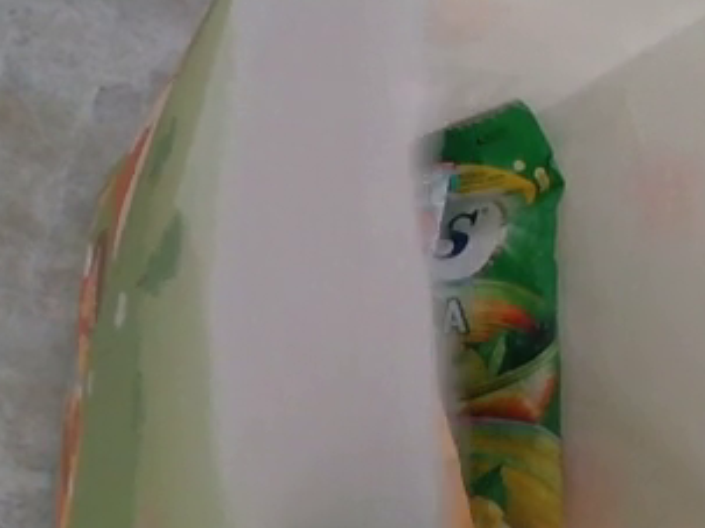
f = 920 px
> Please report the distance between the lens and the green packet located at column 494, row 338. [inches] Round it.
11 inches
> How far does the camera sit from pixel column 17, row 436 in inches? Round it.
12 inches
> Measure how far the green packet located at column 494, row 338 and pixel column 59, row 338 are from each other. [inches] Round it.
6 inches
